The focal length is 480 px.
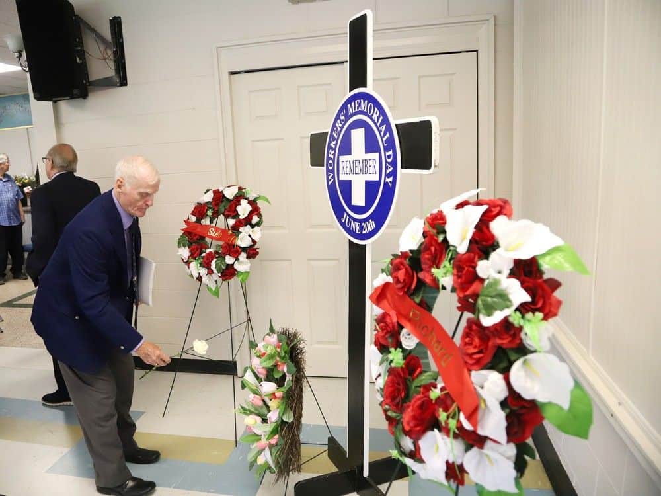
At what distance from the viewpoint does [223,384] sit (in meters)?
3.31

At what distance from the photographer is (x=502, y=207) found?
1025 mm

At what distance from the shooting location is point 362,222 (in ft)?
5.08

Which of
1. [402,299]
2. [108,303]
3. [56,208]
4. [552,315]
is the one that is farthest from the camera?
[56,208]

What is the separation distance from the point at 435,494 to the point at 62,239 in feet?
6.48

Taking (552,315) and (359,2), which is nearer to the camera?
(552,315)

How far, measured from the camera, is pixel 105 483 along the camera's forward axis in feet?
7.05

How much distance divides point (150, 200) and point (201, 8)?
1.62 meters

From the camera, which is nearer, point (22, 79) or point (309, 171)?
point (309, 171)

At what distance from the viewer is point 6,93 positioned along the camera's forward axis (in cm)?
1049

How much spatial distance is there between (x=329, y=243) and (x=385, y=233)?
1.24ft

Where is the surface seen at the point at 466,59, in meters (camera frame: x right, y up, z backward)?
(0.78, 1.09, -2.76)

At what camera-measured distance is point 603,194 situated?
4.95 ft

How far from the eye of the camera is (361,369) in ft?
5.66

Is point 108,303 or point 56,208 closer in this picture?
point 108,303

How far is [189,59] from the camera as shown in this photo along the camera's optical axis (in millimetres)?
3123

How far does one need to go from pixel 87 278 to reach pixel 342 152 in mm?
1172

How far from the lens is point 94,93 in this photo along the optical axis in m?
3.36

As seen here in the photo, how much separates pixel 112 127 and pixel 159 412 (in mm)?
1952

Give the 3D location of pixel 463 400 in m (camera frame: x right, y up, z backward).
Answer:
(0.26, -0.29, -0.92)

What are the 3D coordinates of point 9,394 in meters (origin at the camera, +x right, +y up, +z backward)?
(-2.20, -1.00, -3.28)

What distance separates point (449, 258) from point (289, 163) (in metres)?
2.22

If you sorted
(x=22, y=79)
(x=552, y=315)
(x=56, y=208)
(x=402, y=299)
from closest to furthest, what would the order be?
(x=552, y=315), (x=402, y=299), (x=56, y=208), (x=22, y=79)
